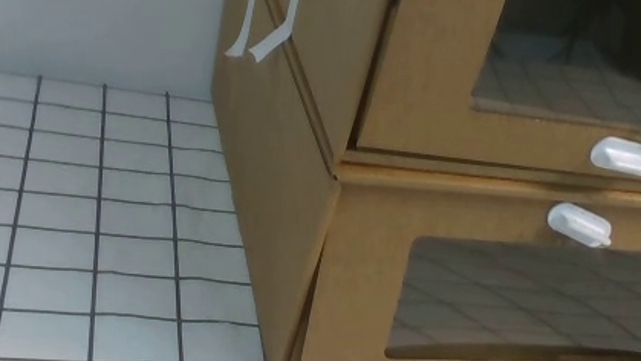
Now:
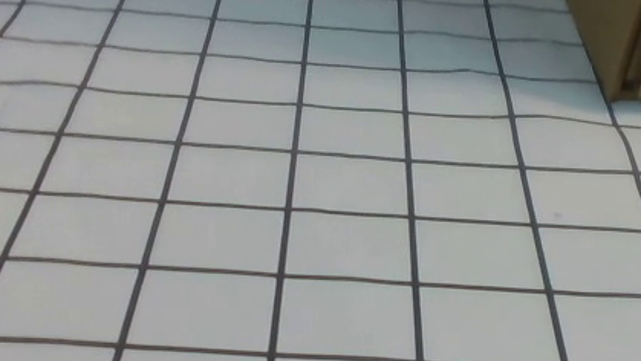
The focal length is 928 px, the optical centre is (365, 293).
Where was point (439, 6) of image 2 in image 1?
[132, 280]
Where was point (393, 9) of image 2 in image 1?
[88, 285]
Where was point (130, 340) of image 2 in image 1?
out of view
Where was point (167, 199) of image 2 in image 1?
out of view
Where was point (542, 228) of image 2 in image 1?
out of view
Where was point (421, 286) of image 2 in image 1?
out of view
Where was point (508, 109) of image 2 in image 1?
out of view
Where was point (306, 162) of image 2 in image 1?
out of view
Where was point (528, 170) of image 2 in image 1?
out of view
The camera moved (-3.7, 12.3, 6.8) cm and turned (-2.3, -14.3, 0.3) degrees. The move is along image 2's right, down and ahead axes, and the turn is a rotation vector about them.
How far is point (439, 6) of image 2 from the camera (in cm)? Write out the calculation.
In image 1: (132, 280)
Lens distortion: small
With the camera's turn undone = (132, 280) rotated by (2.3, 14.3, -0.3) degrees = (368, 244)
Parallax in y = 244 - 6 = 238 px
Pixels from centre = 244 - 293 = -49 px
Depth = (focal length * move down - pixels from centre * move ahead) / parallax = (928 * 12.3 - (-49) * 6.8) / 238 = (11414.4 - (-333.2)) / 238 = 11747.6 / 238 = 49.4 cm
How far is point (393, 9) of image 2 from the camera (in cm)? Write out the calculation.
In image 1: (88, 285)
Lens distortion: small
With the camera's turn undone = (88, 285) rotated by (2.3, 14.3, -0.3) degrees = (327, 249)
Parallax in y = 249 - 9 = 240 px
Pixels from centre = 249 - 293 = -44 px
Depth = (focal length * move down - pixels from centre * move ahead) / parallax = (928 * 12.3 - (-44) * 6.8) / 240 = (11414.4 - (-299.2)) / 240 = 11713.6 / 240 = 48.8 cm
